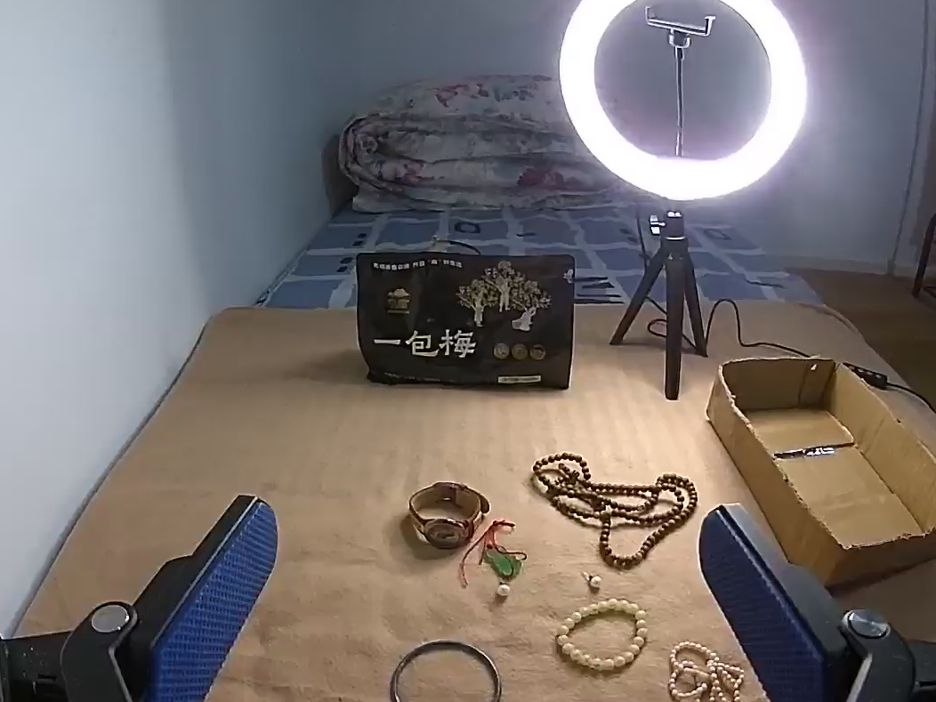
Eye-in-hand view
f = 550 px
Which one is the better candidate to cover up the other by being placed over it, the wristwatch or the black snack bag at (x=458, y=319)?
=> the black snack bag
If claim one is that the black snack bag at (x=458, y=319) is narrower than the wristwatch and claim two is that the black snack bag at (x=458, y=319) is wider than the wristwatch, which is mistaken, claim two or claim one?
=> claim one
